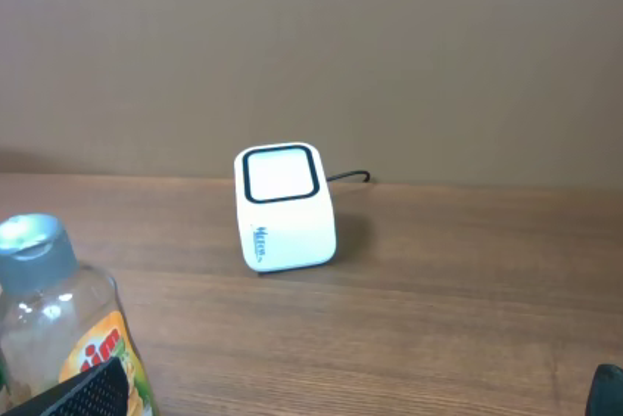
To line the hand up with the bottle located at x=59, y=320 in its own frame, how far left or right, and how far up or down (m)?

0.135 m to the left / 0.062 m down

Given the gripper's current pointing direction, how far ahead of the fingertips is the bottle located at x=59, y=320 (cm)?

approx. 10.1 cm

